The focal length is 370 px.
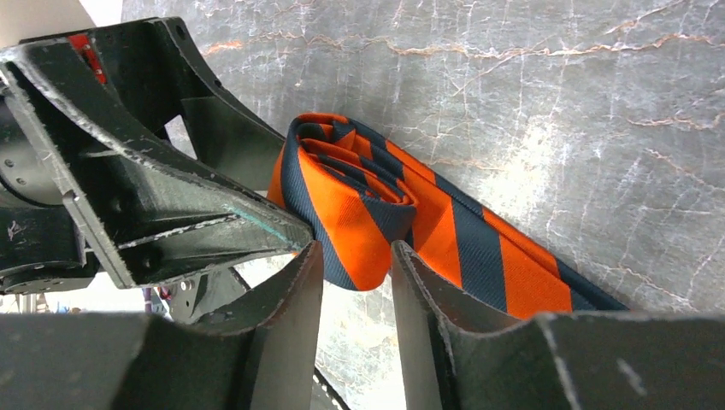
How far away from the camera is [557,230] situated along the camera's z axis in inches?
5.69

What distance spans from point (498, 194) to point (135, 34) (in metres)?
0.19

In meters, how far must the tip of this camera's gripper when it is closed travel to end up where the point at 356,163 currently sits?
0.05

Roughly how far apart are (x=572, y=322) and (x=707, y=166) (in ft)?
0.41

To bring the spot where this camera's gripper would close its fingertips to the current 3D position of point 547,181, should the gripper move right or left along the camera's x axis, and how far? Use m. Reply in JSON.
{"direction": "right", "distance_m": 0.076}

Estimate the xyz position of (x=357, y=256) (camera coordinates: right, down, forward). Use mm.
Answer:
(-1, 22, 159)

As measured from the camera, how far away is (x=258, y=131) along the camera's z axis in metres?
0.21

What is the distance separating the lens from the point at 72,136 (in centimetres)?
13.0

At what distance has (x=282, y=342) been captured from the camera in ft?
0.23

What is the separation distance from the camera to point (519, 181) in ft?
0.50

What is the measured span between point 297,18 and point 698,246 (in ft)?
0.77

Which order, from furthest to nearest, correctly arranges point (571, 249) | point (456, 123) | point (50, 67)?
point (456, 123) > point (571, 249) > point (50, 67)

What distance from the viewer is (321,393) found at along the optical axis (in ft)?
0.79

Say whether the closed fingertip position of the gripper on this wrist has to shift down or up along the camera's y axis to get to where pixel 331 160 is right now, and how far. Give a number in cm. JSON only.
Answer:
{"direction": "up", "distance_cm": 3.8}

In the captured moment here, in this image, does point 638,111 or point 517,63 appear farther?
point 517,63

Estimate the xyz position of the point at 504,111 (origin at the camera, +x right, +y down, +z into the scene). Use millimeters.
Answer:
(61, -40, 155)

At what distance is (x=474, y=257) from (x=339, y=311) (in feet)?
0.33

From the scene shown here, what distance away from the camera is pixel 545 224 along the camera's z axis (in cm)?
14.7

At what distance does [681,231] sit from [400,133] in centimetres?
11.9

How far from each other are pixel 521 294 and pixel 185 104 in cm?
19.3

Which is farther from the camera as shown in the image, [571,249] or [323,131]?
[323,131]

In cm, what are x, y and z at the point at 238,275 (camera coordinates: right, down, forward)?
(-10.0, 5.7, 30.5)

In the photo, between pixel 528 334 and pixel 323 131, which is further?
pixel 323 131

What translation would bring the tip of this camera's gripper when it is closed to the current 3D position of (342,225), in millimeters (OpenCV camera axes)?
(-6, -8, 6)

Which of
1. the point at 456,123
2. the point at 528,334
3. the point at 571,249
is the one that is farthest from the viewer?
the point at 456,123

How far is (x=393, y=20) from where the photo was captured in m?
0.19

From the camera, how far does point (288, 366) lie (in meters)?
0.07
